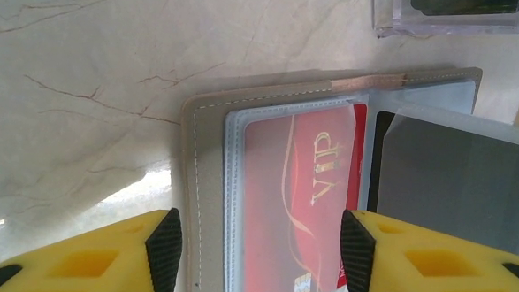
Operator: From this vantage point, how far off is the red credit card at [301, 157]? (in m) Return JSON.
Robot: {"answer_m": 0.126}
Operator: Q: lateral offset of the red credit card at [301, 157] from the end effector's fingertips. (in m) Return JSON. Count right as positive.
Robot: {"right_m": 0.015}
